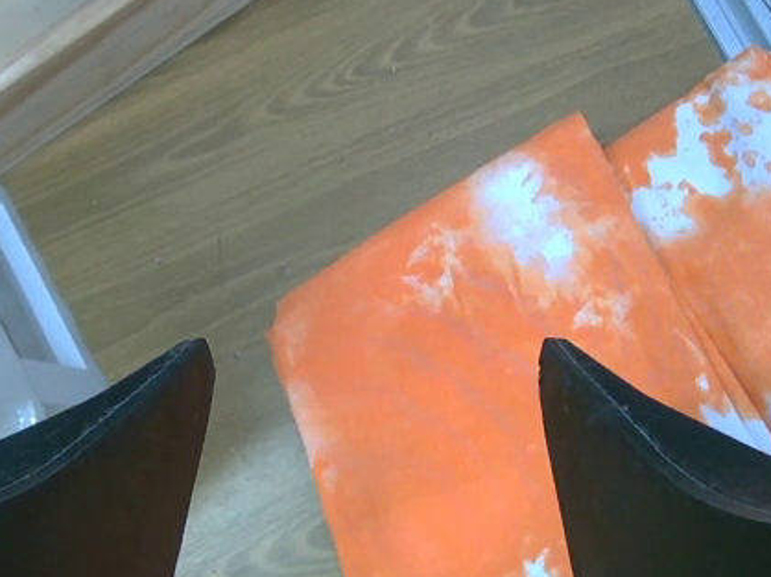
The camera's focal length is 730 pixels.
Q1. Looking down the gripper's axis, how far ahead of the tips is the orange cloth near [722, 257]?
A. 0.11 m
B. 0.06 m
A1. A.

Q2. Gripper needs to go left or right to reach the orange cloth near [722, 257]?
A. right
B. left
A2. A.

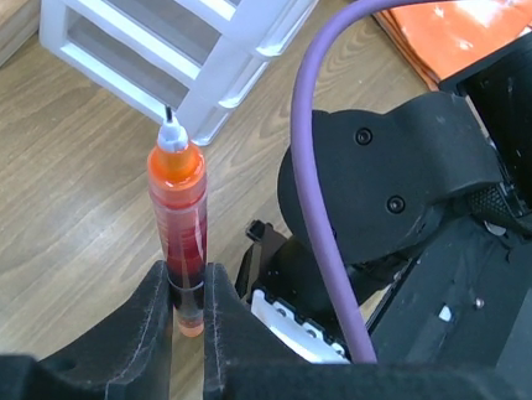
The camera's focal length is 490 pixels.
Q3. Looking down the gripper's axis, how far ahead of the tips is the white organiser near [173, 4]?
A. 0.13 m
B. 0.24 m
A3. B.

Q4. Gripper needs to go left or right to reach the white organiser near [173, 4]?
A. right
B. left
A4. B.

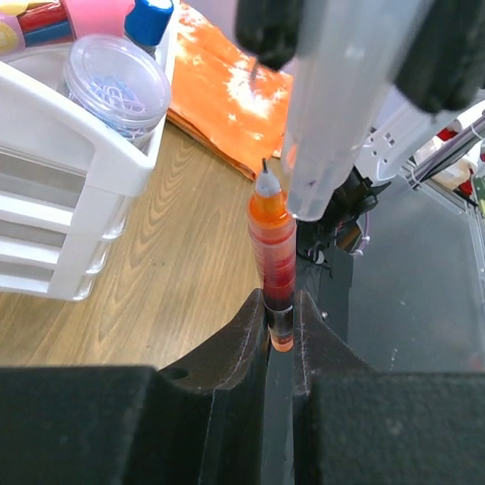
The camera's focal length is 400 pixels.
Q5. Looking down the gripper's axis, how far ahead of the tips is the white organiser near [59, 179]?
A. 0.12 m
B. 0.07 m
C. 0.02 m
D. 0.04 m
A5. A.

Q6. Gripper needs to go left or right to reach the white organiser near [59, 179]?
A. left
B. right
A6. A.

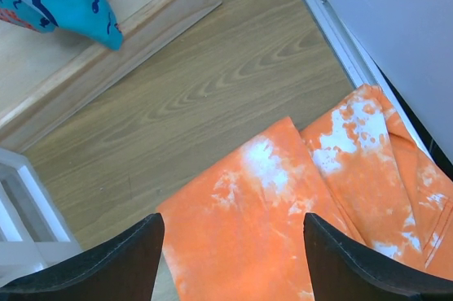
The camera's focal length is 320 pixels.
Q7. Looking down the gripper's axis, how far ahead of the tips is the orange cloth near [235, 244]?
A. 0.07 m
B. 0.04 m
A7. A.

